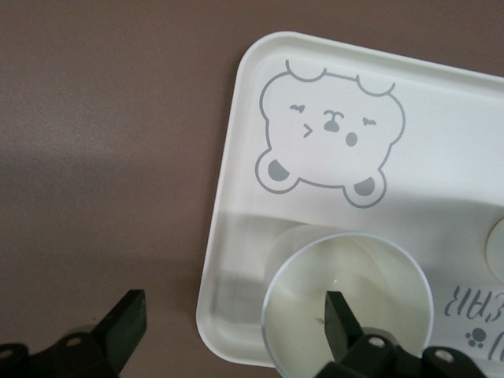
**Before grasping the tray at 441,173, what lateral and vertical alignment move is needed?**
right: 14.5 centimeters; up: 7.1 centimeters

**How far is it, along the gripper's heading, from the fingertips to the tray at 441,173?**
6.1 centimeters

